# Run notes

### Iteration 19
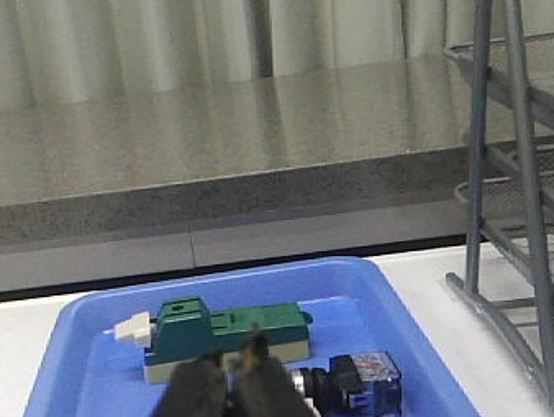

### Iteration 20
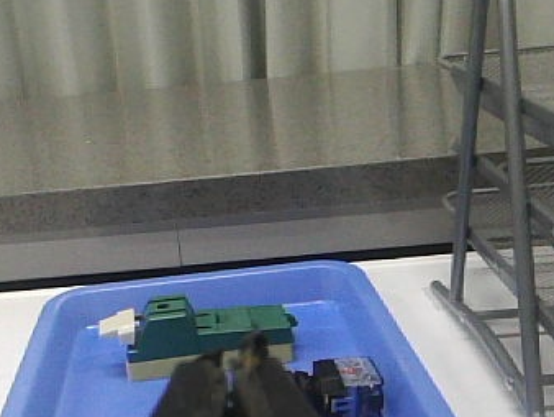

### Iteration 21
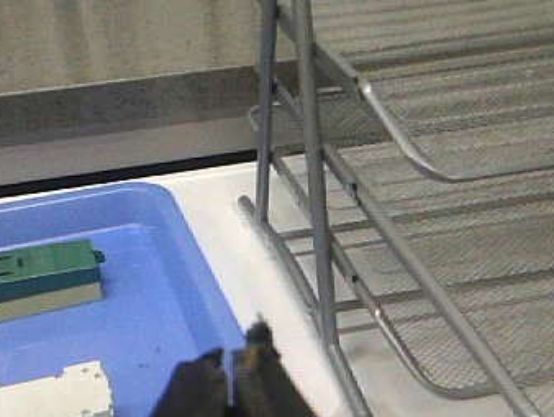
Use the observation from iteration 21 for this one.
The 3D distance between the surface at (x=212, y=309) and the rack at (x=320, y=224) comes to 3 inches.
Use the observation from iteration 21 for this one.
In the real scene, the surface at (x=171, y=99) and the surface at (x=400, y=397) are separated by 13 inches, point to point.
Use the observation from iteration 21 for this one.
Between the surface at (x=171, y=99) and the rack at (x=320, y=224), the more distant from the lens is the surface at (x=171, y=99).
